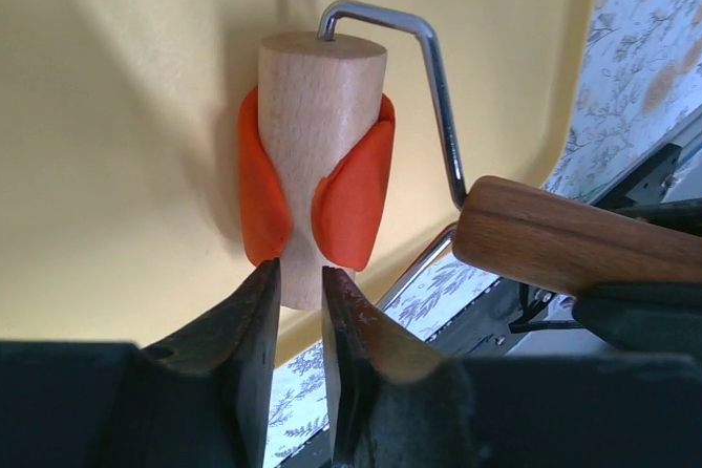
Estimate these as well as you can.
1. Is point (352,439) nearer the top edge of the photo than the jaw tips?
No.
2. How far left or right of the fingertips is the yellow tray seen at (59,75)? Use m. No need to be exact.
0.07 m left.
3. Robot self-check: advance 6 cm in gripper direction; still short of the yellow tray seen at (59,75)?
No.
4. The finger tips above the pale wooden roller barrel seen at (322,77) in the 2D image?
No.
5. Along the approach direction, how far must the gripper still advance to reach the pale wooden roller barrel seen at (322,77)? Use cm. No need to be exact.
3 cm.
